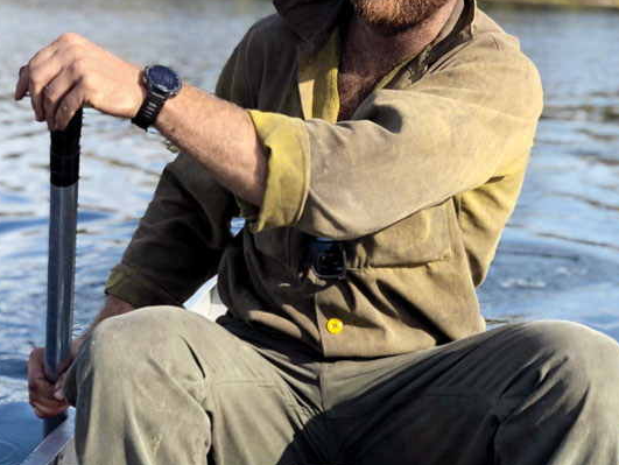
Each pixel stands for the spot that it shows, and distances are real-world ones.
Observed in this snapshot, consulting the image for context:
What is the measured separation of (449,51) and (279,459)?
1209 millimetres

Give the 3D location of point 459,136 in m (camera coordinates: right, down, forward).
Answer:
(0.37, -0.23, 2.81)

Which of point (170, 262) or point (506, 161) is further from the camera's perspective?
point (170, 262)

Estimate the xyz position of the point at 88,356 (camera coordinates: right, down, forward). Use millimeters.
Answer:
(-530, 296, 2808)

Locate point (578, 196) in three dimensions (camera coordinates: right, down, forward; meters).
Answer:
(2.91, -0.39, 12.31)

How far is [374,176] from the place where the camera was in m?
2.67

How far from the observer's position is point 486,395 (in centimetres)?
289

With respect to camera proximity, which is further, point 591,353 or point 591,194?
point 591,194

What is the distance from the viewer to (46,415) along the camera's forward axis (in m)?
3.59

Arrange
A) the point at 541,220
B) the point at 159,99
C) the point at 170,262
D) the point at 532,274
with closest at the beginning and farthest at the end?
the point at 159,99 → the point at 170,262 → the point at 532,274 → the point at 541,220

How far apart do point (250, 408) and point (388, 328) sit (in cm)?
44

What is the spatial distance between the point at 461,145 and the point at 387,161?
24cm

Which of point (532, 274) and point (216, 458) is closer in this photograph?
point (216, 458)

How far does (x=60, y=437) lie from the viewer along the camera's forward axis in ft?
12.0

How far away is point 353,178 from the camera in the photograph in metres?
2.66

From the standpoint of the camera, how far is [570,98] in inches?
897

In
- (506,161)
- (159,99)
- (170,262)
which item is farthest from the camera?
(170,262)

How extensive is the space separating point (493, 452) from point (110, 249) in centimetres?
678

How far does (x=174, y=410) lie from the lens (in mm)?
2785

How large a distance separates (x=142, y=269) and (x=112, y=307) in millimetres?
147

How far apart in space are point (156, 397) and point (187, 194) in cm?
99

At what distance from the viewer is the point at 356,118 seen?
288 cm

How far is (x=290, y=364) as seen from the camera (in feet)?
10.4
